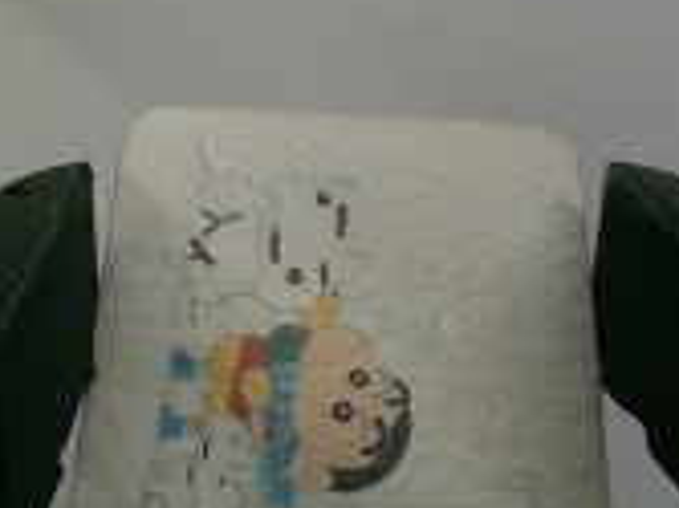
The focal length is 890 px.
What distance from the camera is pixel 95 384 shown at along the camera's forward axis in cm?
8.8

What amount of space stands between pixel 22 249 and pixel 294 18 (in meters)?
0.131

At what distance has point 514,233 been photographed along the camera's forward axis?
0.314 ft

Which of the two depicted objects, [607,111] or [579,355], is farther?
[607,111]

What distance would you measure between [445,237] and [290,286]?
0.017 m

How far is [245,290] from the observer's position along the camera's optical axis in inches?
3.58

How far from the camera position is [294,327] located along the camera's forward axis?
0.295 ft

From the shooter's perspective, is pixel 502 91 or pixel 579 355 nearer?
pixel 579 355

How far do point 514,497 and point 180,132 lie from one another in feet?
0.167

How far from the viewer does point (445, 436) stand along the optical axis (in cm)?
8.7

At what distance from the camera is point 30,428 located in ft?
0.237

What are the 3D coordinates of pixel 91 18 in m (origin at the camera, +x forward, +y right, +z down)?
(0.191, -0.056, -0.053)

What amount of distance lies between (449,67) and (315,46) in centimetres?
2.9

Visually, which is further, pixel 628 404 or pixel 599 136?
pixel 599 136

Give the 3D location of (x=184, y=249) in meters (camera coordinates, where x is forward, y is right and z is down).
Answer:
(0.092, -0.016, -0.001)

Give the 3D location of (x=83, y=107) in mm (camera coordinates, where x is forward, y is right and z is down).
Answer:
(178, -53, -30)

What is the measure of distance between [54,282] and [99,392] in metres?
0.014

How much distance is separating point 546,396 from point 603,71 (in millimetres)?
121

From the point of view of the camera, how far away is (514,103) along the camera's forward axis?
186mm

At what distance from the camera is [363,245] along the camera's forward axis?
0.307 feet

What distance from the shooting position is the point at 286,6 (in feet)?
0.642
